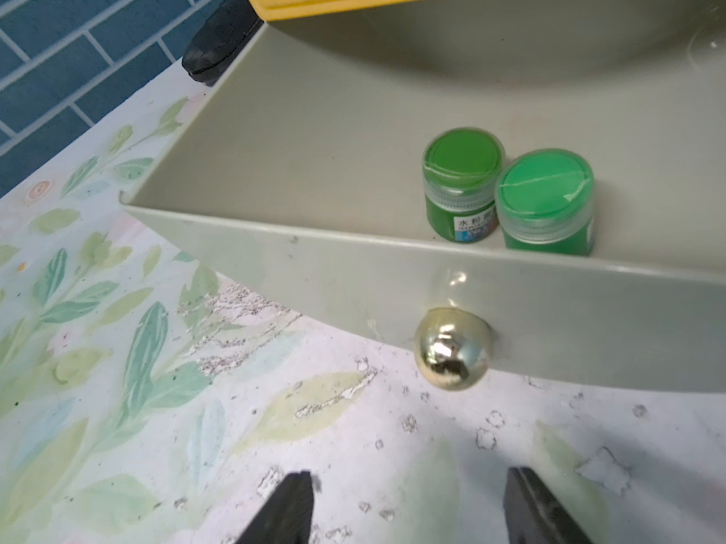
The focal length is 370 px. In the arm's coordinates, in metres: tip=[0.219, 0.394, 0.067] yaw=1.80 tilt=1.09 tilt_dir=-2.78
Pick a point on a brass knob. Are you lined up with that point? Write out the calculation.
Brass knob: at (451, 353)
Going straight down, the gripper lands at: (437, 507)
Offset right in the picture ≈ 0.016 m
Offset up in the picture ≈ 0.028 m
Picture right, in the arm's axes = (cos(yaw), sin(yaw)) = (cos(1.80), sin(1.80)) = (-0.227, 0.974)
Picture up, in the arm's axes = (-sin(yaw), cos(yaw)) = (-0.974, -0.227)
Move = offset right × picture right + offset up × picture up = 0.016 × (-0.227, 0.974) + 0.028 × (-0.974, -0.227) = (-0.031, 0.009) m
Goal = tip + move = (0.219, 0.394) + (-0.031, 0.009) = (0.188, 0.403) m
Length of the move = √((-0.031)² + 0.009²) = 0.032 m
Lined up (within 0.02 m)? 0.032 ≥ 0.02, so no
